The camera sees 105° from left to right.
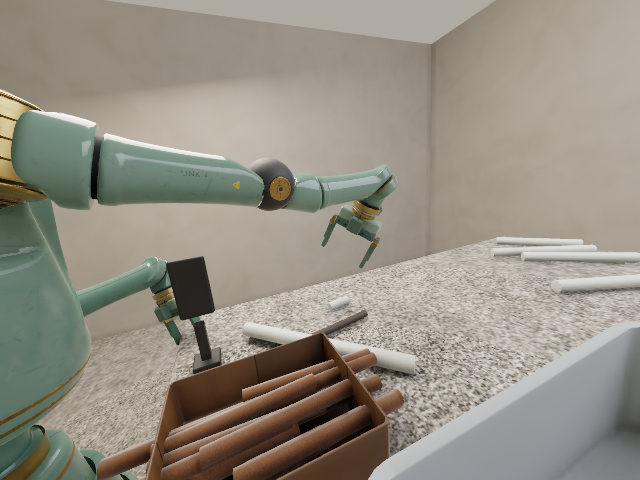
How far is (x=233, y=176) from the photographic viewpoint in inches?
14.42

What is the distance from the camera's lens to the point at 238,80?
2.221 m

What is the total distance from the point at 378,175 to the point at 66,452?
80.5cm

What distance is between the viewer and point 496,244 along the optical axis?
1221mm

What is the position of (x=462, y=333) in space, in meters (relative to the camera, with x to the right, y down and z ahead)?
(0.344, 0.226, 0.595)

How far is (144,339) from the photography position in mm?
2107

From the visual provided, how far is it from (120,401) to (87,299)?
135.9 cm

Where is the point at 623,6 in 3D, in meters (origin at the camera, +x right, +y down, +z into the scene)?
(1.964, -1.511, 1.595)

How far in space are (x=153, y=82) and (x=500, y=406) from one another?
2.734 m

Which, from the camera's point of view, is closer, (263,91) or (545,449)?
(545,449)

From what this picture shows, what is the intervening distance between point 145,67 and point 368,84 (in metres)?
2.082

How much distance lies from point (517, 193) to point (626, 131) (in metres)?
0.762

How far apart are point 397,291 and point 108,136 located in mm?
807

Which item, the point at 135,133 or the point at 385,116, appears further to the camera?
the point at 385,116

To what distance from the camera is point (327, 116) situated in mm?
2590

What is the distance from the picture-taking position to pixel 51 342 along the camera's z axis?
0.346 metres

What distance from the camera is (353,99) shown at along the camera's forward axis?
266.4 cm

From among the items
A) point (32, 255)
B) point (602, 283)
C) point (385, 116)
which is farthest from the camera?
point (385, 116)

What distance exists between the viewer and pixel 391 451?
0.358m

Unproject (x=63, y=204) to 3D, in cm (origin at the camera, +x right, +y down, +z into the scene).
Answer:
(-28.6, -4.0, 27.4)

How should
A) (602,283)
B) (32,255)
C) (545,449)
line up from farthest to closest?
(602,283)
(32,255)
(545,449)

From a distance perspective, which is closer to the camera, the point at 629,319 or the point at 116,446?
the point at 629,319

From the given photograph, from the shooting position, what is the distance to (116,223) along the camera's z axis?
6.797ft
